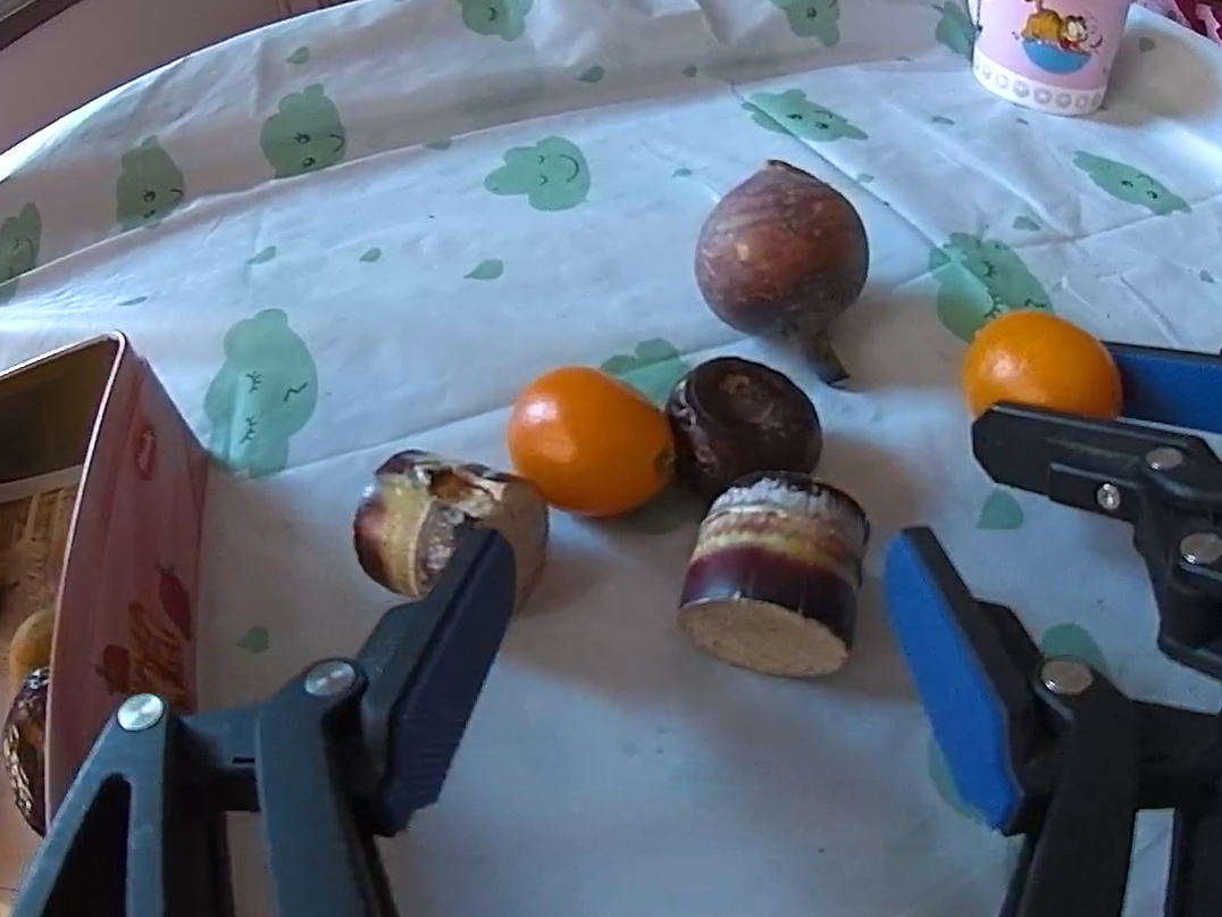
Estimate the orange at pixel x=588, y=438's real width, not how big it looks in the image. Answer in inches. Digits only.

1.4

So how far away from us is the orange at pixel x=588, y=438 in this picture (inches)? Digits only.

5.7

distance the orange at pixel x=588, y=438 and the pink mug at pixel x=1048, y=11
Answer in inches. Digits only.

13.1

